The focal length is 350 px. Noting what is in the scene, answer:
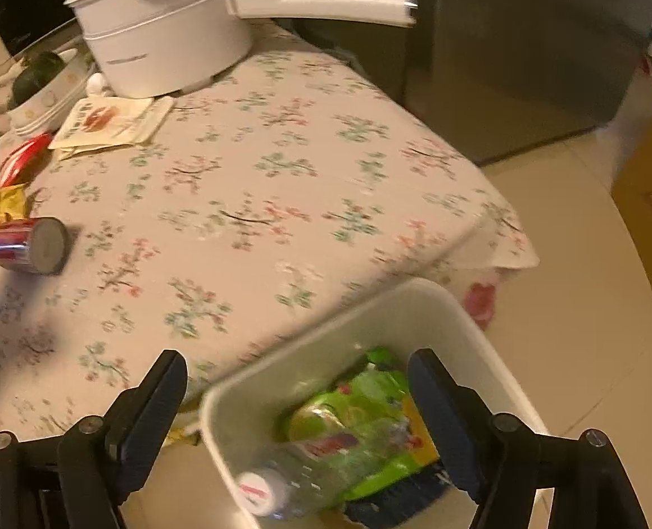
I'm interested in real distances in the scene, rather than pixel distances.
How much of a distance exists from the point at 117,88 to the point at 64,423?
395 mm

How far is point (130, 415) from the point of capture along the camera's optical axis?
73mm

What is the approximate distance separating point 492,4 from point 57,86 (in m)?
0.61

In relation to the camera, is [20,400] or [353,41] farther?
[353,41]

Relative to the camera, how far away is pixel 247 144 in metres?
0.31

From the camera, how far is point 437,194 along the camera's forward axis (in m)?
0.26

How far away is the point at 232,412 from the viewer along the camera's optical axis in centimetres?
26.3

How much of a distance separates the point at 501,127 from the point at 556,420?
0.54m

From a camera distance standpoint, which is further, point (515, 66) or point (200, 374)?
point (515, 66)

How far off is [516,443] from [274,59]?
1.538 feet

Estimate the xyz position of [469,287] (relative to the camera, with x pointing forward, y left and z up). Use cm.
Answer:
(31.3, -13.9, -2.2)

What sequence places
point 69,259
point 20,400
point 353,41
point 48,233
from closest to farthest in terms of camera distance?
point 20,400
point 48,233
point 69,259
point 353,41

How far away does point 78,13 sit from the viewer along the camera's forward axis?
24.4 cm

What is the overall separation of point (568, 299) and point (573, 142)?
51.0cm

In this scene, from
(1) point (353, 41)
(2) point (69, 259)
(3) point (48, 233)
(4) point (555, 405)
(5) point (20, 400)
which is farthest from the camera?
(1) point (353, 41)

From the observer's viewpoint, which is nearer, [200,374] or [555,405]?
[200,374]

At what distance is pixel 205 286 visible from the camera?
0.23 meters

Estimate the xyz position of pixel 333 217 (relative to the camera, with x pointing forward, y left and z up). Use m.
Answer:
(0.255, -0.005, 0.035)

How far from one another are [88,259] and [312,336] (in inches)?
8.06

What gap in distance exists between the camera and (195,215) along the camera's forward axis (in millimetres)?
265

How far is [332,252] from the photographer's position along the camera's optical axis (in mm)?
239

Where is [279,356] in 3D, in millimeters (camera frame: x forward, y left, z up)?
(253, 35, -69)

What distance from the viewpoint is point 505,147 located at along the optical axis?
642 millimetres
